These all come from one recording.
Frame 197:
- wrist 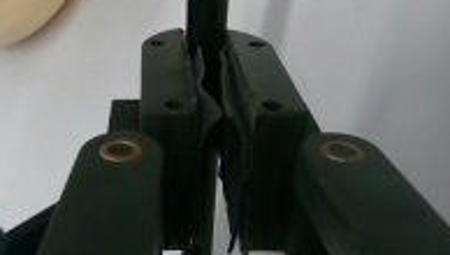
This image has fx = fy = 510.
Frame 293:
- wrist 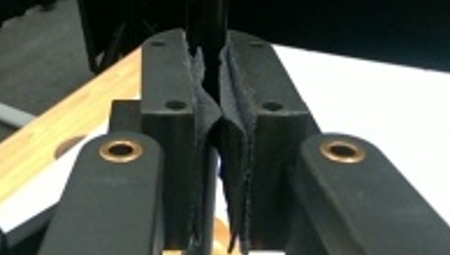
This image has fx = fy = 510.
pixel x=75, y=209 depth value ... 6 centimeters
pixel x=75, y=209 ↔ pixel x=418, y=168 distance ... 40 centimeters
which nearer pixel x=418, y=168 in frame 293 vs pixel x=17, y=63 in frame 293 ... pixel x=418, y=168 in frame 293
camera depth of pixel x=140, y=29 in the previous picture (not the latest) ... 18 centimeters
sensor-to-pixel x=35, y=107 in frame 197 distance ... 21 centimeters
